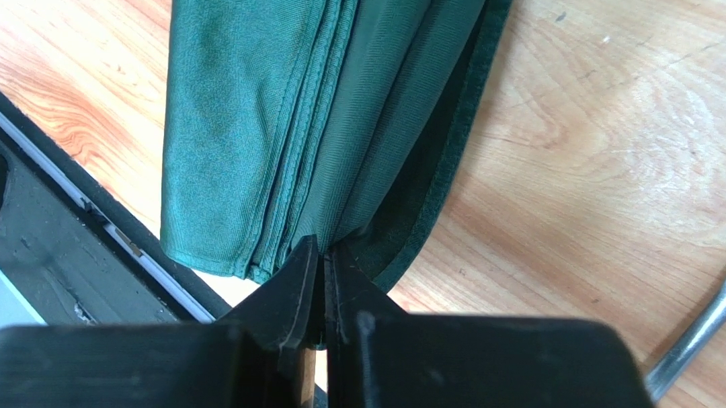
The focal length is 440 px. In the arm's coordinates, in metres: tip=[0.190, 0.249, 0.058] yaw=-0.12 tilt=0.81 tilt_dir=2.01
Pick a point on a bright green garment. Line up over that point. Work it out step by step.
Bright green garment: pixel (327, 44)
Where the gripper would land: (371, 216)
Error right in the picture ~ -0.017 m
Error up in the picture ~ 0.072 m
Picture right, in the arm's axes = (cos(yaw), sin(yaw)) = (cos(-0.12), sin(-0.12)) = (0.993, -0.120)
Picture up, in the arm's axes = (-sin(yaw), cos(yaw)) = (0.120, 0.993)
Move = error right * picture right + error up * picture up = -0.017 * (0.993, -0.120) + 0.072 * (0.120, 0.993) = (-0.008, 0.074) m
Goal = tip + move = (0.190, 0.249) + (-0.008, 0.074) = (0.182, 0.323) m
Distance to move = sqrt((-0.008)**2 + 0.074**2) = 0.074 m
Already lined up (within 0.02 m)? 0.074 >= 0.02, so no
